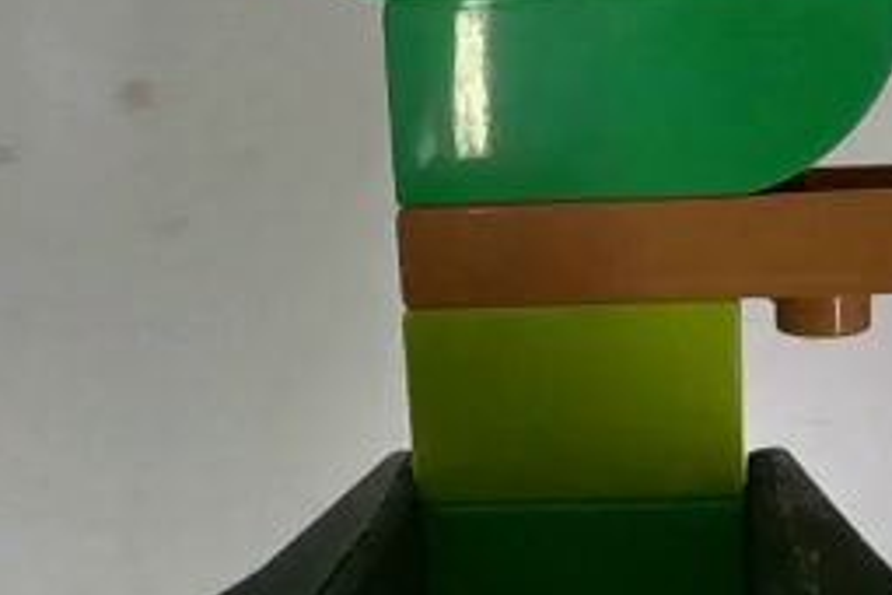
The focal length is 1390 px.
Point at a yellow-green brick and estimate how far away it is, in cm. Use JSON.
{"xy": [540, 400], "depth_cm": 12.7}
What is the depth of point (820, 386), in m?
0.289
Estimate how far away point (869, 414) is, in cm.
29.2
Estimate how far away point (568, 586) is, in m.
0.131
